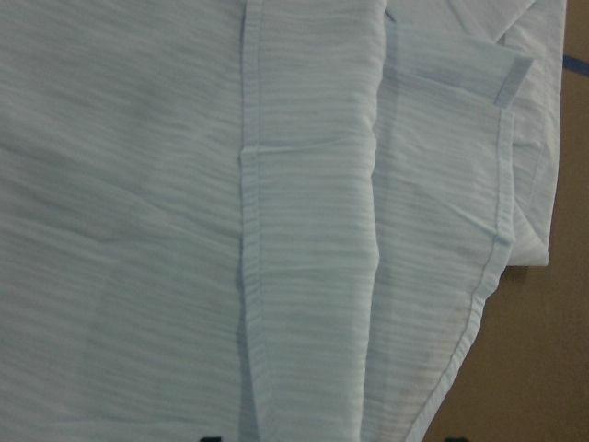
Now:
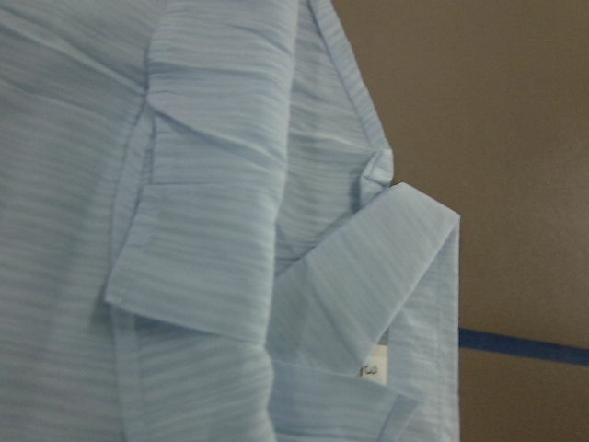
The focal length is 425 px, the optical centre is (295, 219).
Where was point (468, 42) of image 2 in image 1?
out of view
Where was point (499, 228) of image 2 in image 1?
out of view
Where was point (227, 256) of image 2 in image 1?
out of view
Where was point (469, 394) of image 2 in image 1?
[570, 101]
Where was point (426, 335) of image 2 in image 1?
[536, 47]
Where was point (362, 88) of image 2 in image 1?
out of view
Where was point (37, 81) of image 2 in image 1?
out of view
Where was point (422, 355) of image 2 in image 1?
[532, 59]
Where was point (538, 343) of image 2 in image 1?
out of view
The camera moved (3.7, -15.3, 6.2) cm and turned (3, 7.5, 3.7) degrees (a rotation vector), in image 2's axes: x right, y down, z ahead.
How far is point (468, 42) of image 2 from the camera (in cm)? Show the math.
Match in image 1: out of view, so can't triangulate
Estimated depth ≈ 28.7 cm
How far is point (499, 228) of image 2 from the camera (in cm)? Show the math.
Match in image 1: out of view, so can't triangulate
Estimated depth ≈ 25.0 cm
